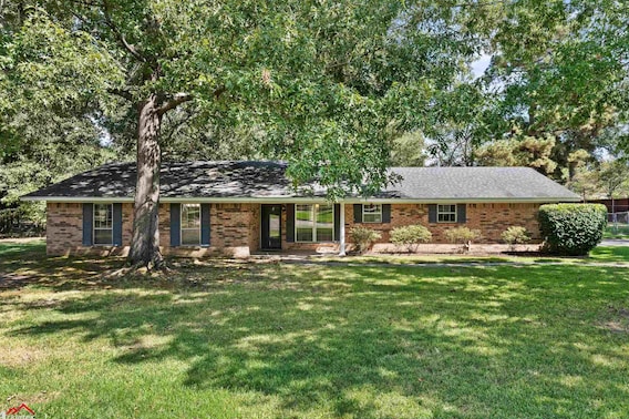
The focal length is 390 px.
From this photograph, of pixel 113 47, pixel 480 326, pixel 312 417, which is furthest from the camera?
pixel 113 47

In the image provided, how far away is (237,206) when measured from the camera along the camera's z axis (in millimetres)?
15713

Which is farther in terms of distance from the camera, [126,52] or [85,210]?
[85,210]

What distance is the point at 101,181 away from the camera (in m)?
16.9

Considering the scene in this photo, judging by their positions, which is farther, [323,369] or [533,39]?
[533,39]

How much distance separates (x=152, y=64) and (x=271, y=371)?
30.4ft

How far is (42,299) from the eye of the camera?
27.7ft

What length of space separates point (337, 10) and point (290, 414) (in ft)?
26.2

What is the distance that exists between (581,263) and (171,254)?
14.8 metres

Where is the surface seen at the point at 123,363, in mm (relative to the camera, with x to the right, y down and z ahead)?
(-2307, 1858, 4870)

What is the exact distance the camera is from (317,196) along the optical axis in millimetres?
15125

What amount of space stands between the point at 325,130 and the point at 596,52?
571 cm

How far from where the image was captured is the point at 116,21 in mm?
9285

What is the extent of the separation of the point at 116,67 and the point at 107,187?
9.18 metres

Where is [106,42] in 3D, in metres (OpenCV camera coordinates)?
(-4.59, -3.69, 8.93)

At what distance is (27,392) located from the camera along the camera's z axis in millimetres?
4156

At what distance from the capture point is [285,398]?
390cm

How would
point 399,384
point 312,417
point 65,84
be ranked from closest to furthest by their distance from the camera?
point 312,417
point 399,384
point 65,84

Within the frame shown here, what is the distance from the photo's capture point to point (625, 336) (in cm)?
566

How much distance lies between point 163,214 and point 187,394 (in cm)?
1291

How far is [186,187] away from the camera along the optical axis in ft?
52.4

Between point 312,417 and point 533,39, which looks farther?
point 533,39

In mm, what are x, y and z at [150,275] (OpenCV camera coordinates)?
(-4527, 1821, 11073)
